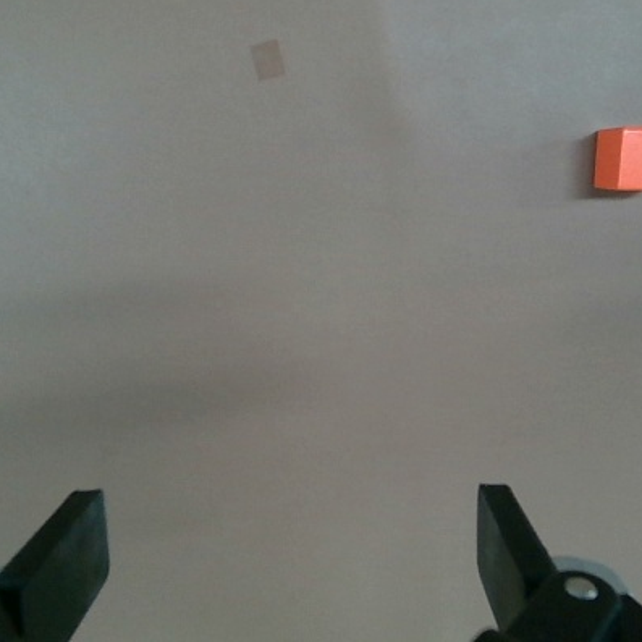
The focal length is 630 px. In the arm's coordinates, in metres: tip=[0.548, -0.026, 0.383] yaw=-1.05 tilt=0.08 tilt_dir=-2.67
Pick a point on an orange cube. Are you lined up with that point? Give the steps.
Orange cube: pixel (637, 156)
Where the gripper would land: (324, 256)
Offset right in the image ≈ 0.250 m
Offset up in the image ≈ 0.080 m
Image right, in the arm's axes = (cos(yaw), sin(yaw)) = (cos(-1.05), sin(-1.05)) = (0.498, -0.867)
Image up, in the arm's axes = (-sin(yaw), cos(yaw)) = (0.867, 0.498)
Move = offset right × image right + offset up × image up = 0.250 × (0.498, -0.867) + 0.080 × (0.867, 0.498) = (0.194, -0.177) m
Target = tip + move = (0.548, -0.026) + (0.194, -0.177) = (0.742, -0.203) m
Length of the move = √(0.194² + (-0.177)²) = 0.263 m
Lined up (within 0.02 m)? 0.263 ≥ 0.02, so no
